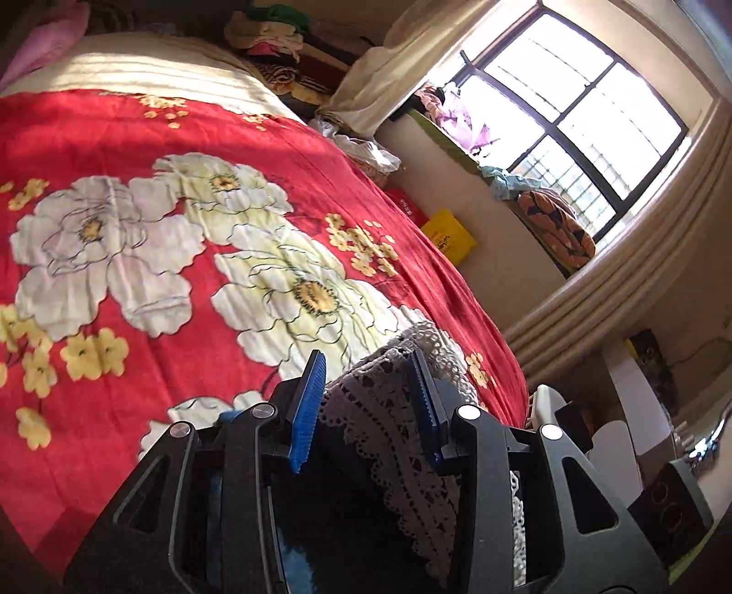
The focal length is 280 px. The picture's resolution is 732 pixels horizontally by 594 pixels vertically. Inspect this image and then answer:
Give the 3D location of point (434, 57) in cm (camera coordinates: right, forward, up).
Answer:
(40.9, 119.9, 138.0)

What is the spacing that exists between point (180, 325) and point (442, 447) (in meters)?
0.153

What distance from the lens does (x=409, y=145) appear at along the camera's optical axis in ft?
5.323

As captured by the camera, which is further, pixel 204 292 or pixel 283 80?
pixel 283 80

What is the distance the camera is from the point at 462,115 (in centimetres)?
164.3

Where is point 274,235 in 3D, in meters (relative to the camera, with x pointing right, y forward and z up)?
(-0.085, 0.251, 0.053)

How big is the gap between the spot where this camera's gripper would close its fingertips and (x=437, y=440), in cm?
6.3

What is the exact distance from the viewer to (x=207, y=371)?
13.9cm

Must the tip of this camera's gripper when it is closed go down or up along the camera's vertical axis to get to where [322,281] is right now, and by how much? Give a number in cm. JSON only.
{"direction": "up", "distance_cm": 4.4}

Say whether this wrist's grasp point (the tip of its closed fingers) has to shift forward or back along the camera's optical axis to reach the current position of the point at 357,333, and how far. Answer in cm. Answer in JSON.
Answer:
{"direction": "forward", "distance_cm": 10.5}

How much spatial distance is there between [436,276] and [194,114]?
0.445 m

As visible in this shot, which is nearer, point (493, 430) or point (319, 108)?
point (493, 430)

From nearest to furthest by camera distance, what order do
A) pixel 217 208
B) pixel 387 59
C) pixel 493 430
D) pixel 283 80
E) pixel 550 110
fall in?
pixel 493 430, pixel 217 208, pixel 283 80, pixel 387 59, pixel 550 110

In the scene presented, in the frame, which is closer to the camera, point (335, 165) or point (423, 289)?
point (423, 289)

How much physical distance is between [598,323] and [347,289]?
1416 mm

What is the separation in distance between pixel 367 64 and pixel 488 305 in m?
1.633

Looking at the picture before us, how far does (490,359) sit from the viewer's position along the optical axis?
0.377 metres

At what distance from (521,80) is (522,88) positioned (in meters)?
0.088

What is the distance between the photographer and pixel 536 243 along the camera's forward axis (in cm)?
132.8

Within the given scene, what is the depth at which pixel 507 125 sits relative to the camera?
179.6 cm

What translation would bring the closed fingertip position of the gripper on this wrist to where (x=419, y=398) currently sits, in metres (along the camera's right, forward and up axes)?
(0.019, -0.039, -0.002)

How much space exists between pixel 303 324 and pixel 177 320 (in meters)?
0.094

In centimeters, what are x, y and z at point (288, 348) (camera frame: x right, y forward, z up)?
(-5.3, 18.7, -3.9)

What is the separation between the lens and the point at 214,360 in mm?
146

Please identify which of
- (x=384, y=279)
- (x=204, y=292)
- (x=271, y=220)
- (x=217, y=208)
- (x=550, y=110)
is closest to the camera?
(x=204, y=292)

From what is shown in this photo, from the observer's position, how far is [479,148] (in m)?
1.886

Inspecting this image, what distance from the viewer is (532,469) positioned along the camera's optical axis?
58 mm
